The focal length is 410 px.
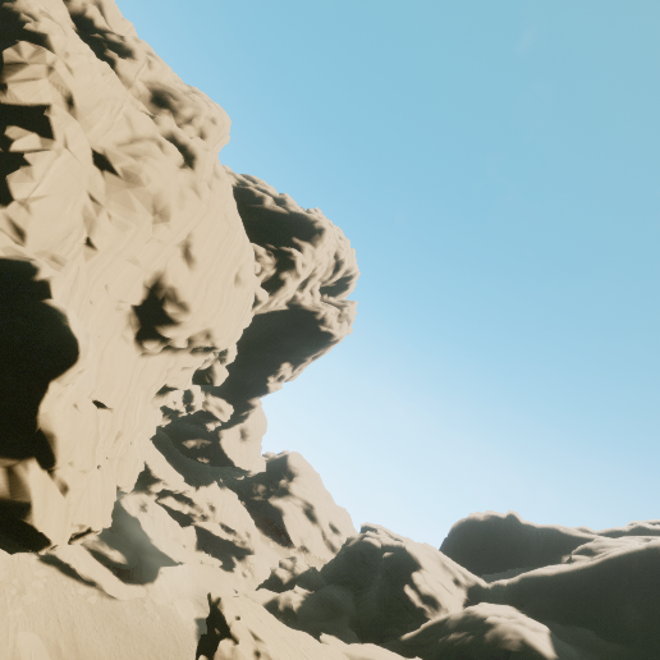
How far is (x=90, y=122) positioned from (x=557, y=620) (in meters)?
52.9

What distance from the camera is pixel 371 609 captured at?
1818 inches

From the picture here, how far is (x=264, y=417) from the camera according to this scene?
73.4 metres

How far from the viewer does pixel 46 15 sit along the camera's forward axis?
877 inches

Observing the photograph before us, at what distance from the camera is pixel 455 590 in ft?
150

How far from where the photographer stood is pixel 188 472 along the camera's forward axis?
5893 cm

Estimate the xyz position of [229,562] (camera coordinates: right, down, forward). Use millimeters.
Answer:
(-16075, 36490, 64273)

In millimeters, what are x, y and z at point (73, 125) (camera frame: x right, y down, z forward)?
(-12200, -9669, 18584)

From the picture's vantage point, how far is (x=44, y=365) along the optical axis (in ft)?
34.2

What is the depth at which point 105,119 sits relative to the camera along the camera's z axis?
68.5ft

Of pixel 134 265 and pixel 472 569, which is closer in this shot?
pixel 134 265

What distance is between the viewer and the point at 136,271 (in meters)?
19.8

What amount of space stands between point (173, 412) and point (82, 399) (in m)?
37.7

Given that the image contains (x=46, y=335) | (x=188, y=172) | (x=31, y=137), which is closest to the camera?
(x=46, y=335)

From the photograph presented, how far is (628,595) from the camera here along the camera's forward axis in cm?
4013

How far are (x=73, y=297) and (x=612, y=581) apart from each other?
52.1 metres

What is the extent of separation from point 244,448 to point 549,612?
1738 inches

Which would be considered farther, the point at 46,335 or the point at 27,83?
the point at 27,83

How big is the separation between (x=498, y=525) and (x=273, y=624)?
5722 cm

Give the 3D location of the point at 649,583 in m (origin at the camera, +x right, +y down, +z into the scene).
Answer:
(29.10, 23.27, 39.62)

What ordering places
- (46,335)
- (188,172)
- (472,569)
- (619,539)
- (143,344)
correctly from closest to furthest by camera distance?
(46,335)
(143,344)
(188,172)
(619,539)
(472,569)

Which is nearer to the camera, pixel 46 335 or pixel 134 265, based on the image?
pixel 46 335

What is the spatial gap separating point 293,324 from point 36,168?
129 feet
